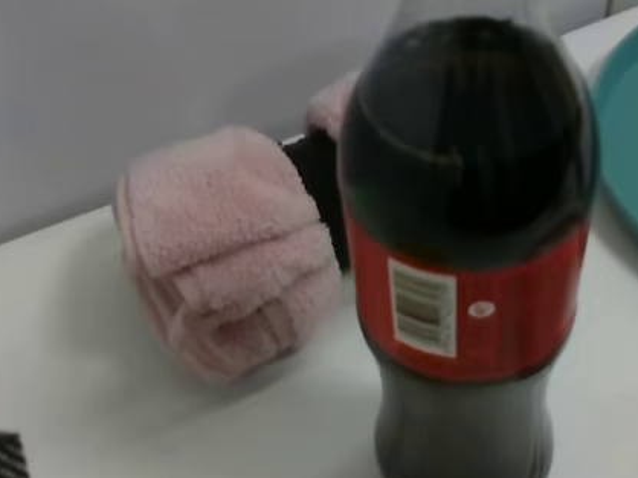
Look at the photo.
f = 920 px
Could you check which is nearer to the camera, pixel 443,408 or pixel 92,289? pixel 443,408
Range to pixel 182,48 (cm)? 41.8 centimetres
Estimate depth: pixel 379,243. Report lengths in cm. 20.7 centimetres
